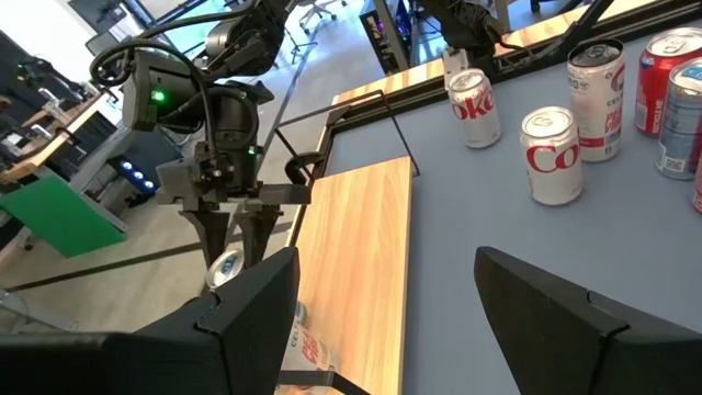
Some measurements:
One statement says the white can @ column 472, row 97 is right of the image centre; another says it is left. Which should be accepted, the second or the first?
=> The first
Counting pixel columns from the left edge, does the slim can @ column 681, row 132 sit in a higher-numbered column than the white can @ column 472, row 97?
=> Yes
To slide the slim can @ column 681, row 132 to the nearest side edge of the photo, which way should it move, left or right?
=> Right
